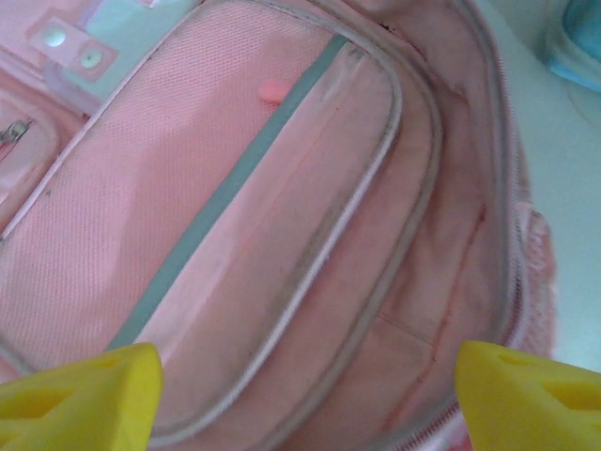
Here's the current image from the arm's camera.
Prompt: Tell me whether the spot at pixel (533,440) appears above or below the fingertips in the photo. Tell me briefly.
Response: The spot at pixel (533,440) appears below the fingertips in the photo.

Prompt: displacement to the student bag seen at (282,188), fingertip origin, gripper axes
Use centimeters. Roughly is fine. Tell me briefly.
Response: Estimate: 1 centimeter to the left, 1 centimeter up and 9 centimeters forward.

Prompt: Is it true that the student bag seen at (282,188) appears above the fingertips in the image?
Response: Yes.

